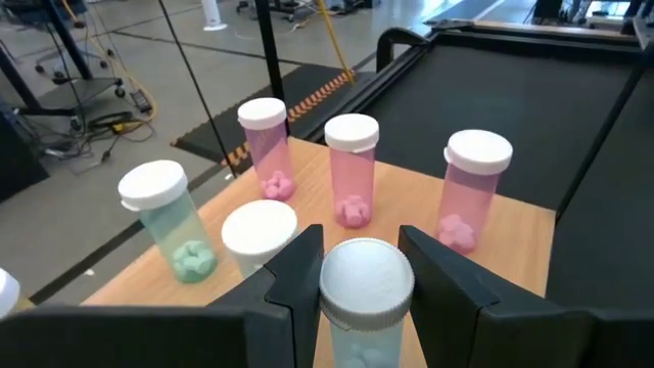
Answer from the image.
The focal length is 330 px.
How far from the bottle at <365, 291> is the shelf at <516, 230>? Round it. Best guess: 14 centimeters.
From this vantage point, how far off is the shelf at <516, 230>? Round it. Roughly 18 centimeters.
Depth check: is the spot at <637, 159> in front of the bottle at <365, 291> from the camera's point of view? No
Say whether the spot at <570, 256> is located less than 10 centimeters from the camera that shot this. No
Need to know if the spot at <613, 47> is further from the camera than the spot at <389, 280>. Yes
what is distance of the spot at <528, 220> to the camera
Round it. About 19 centimeters from the camera.
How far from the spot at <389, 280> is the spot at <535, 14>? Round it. 418 centimeters or so.
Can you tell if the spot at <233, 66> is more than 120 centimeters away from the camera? Yes
